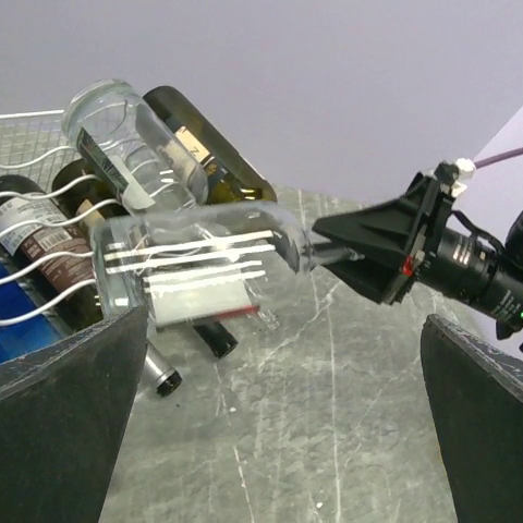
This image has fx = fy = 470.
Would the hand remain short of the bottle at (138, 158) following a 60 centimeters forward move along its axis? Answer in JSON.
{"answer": false}
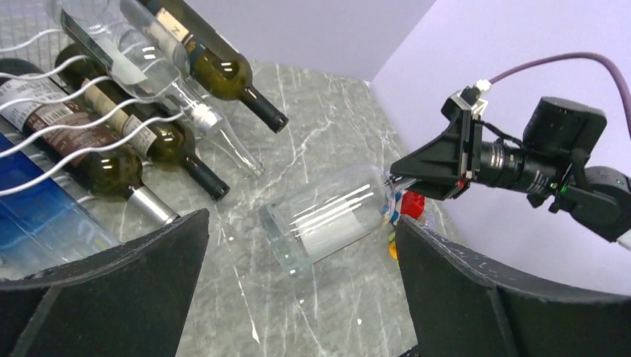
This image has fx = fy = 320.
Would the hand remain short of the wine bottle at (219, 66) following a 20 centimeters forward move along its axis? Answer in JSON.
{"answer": true}
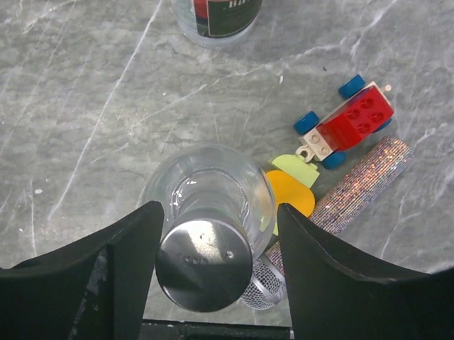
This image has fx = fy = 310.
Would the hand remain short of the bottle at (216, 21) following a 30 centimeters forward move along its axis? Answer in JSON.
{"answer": false}
